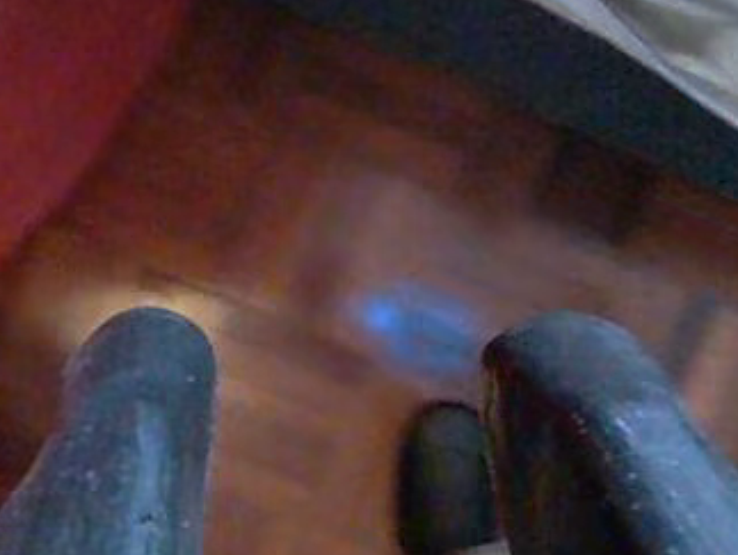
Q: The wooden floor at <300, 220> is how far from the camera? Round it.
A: About 67 centimeters.
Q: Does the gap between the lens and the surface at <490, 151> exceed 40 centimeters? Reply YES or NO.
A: YES
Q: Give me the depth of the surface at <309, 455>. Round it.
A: Maybe 66 centimeters.
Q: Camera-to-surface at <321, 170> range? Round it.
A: The camera is 67 centimeters from the surface at <321, 170>.
